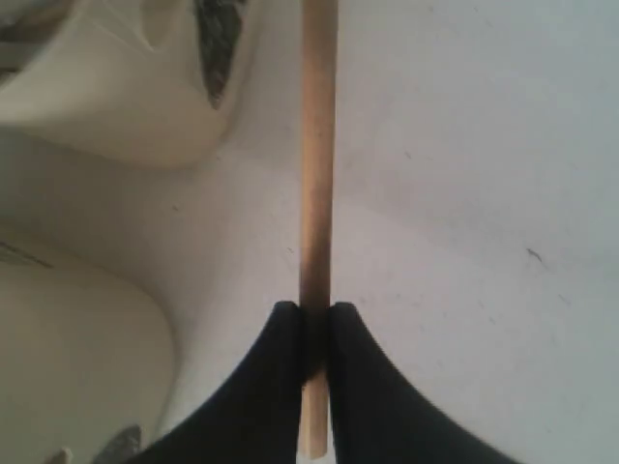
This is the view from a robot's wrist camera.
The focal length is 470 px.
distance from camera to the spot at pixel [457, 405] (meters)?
0.25 meters
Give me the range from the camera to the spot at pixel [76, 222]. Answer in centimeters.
31 centimeters
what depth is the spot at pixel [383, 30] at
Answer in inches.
11 inches
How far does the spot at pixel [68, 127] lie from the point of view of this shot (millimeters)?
184 millimeters
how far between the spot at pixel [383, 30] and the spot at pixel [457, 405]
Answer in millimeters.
216 millimeters
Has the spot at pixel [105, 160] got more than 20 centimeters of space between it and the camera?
yes
